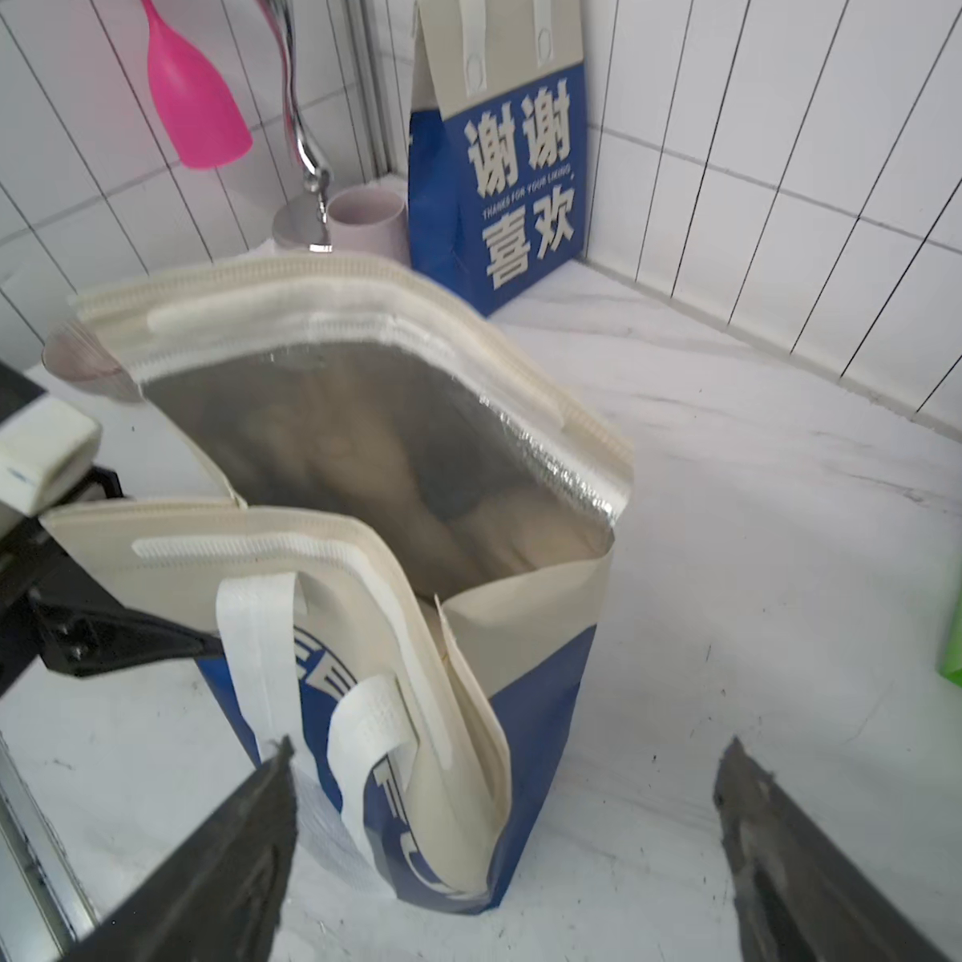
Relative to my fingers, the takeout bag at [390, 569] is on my left.
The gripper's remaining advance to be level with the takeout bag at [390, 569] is 6 centimetres.
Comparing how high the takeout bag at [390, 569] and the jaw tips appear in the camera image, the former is higher.
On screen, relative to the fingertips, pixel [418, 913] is lower.
